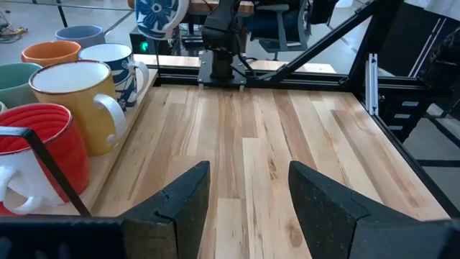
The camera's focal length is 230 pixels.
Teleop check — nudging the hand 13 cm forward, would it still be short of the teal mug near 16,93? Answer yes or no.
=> yes
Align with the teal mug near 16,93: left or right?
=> Hmm, left.
